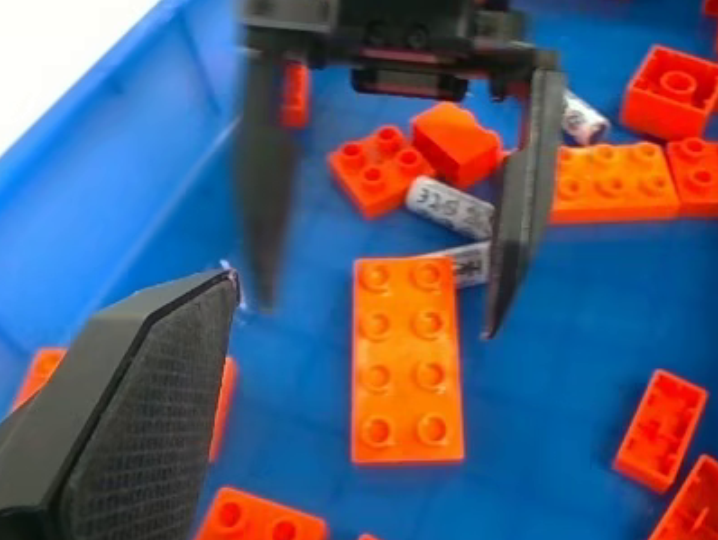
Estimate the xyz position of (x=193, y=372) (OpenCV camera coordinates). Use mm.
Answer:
(-19, 12, 86)

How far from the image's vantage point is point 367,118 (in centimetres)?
28.9

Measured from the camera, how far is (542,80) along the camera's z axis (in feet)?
0.605

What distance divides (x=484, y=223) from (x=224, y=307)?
0.153 meters

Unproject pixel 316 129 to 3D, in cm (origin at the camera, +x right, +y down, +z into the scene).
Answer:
(-1.7, -5.7, 28.7)

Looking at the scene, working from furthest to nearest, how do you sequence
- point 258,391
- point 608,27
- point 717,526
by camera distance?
point 608,27
point 258,391
point 717,526

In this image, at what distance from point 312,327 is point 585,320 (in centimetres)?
8.8

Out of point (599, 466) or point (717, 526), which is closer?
point (717, 526)

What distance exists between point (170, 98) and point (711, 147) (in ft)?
0.646

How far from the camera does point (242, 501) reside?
19.2 cm

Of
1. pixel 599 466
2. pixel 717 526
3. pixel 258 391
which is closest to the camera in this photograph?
pixel 717 526

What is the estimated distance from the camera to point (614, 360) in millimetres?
215

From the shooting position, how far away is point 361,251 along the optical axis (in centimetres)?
25.0

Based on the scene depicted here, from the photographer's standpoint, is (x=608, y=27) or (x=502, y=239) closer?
(x=502, y=239)

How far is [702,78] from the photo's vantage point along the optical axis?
26.0cm

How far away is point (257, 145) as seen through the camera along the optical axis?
0.654 ft

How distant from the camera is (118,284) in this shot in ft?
0.819

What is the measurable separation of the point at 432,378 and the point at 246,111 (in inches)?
3.61

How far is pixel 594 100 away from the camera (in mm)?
281

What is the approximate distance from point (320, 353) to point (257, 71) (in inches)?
3.51

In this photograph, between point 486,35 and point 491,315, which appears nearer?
point 486,35

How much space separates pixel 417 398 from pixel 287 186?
0.071 m

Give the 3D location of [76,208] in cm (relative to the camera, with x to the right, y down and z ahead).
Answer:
(-8.8, -1.9, 22.9)
